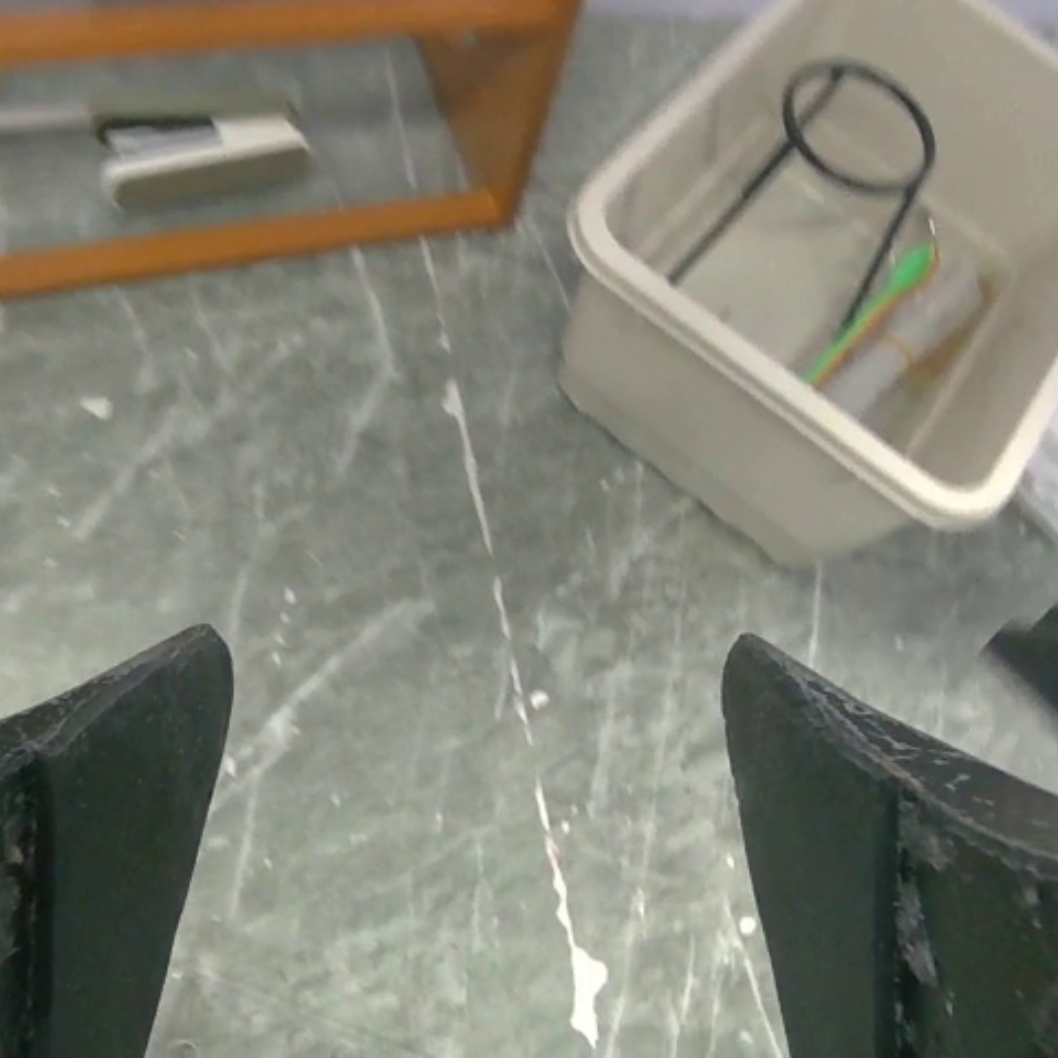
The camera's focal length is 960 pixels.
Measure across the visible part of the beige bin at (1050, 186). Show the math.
Real size ≈ 21.1 cm
Edge pixels: (654, 119), (1057, 404)
Apparent size = √((1057 - 654)² + (404 - 119)²) = 494 px
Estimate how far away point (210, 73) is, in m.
0.544
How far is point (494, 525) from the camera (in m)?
0.488
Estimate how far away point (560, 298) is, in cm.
54.7
